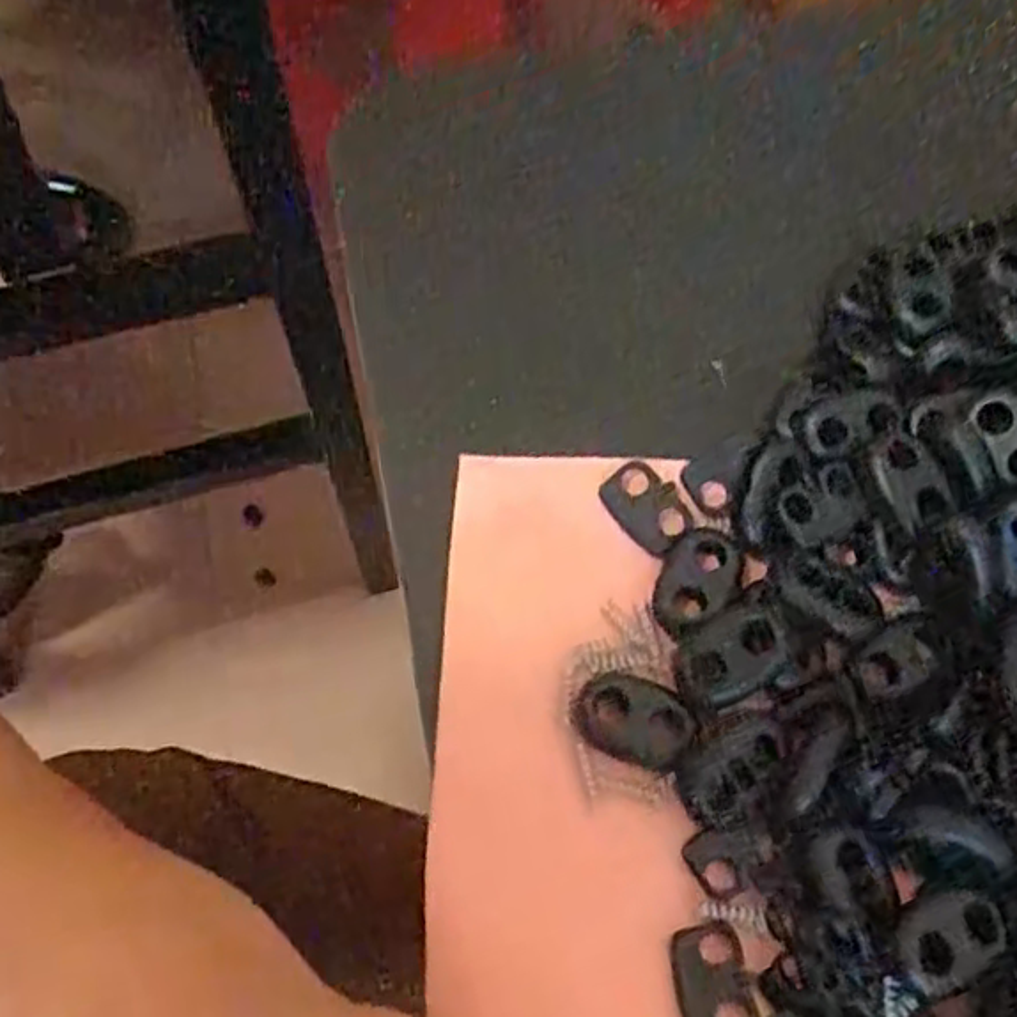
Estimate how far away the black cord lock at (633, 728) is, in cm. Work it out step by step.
Edges: (579, 692), (688, 747)
True span ≈ 2.2 cm
Span in pixels = √((688 − 579)² + (747 − 692)²) = 122 px
Focal length ≈ 1090 px
Distance = focal length × true span / span in pixels = 1090 × 2.2 / 122 = 19.7 cm
